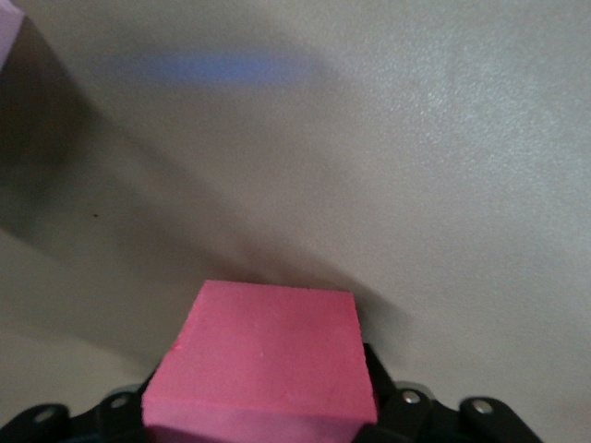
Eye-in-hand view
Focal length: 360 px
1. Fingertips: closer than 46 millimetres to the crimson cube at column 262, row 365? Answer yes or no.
No.
